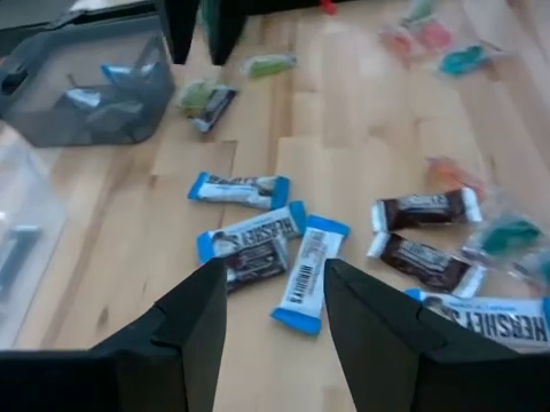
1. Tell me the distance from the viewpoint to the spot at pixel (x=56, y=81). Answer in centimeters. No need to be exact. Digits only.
49
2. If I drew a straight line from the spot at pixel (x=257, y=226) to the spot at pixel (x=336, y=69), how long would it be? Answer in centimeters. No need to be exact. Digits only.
24
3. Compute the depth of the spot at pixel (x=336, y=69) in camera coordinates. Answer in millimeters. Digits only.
442
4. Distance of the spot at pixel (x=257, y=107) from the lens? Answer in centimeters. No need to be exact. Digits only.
42
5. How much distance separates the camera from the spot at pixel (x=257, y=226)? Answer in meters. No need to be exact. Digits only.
0.31
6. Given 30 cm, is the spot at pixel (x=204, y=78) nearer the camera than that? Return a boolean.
False
